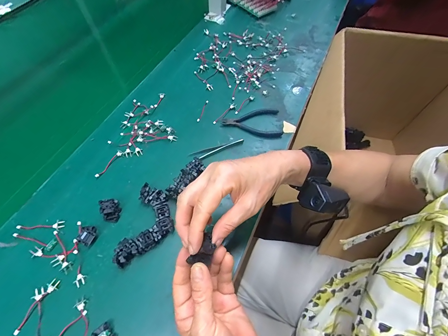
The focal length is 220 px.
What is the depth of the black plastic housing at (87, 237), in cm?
32.9
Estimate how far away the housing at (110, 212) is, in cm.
34.6
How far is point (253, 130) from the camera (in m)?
0.432
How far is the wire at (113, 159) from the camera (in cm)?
38.8
